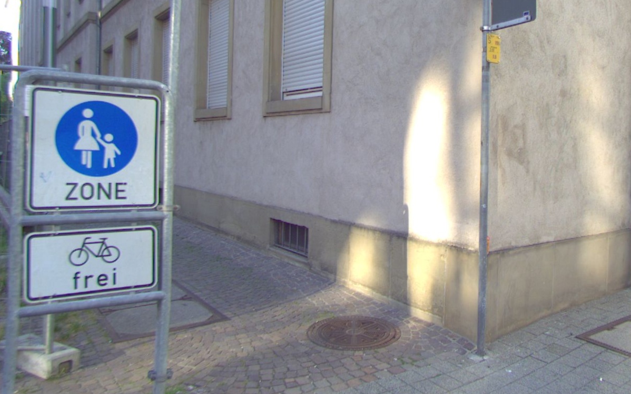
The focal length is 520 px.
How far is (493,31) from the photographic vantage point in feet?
12.6

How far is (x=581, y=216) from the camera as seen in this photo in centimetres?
474

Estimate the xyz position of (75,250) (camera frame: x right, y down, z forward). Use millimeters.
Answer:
(-3234, 684, 7629)

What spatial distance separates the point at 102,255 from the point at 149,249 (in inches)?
23.1

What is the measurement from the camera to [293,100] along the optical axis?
6.42 metres

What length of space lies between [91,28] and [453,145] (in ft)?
50.3

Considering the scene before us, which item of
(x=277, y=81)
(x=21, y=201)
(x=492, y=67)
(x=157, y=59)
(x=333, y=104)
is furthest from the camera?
(x=157, y=59)

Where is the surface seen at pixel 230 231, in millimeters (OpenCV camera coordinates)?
(-1258, 500, 8192)

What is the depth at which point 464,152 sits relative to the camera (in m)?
4.14

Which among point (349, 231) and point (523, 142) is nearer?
point (523, 142)

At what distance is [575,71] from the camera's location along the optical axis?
451 cm

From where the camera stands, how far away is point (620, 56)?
4.93 m

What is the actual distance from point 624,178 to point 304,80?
12.8 feet

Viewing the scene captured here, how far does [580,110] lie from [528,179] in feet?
3.32

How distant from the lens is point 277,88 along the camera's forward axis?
23.1 feet

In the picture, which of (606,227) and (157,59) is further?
(157,59)

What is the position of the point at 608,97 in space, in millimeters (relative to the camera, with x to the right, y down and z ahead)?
(2914, -943, 4860)

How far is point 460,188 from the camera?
418cm

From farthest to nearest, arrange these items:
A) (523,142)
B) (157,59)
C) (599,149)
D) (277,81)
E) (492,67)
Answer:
(157,59)
(277,81)
(599,149)
(523,142)
(492,67)

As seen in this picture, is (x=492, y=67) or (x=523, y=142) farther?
(x=523, y=142)

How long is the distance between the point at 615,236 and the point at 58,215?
10.3m

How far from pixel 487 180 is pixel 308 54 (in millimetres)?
3461

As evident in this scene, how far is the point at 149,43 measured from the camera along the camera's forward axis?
11956mm
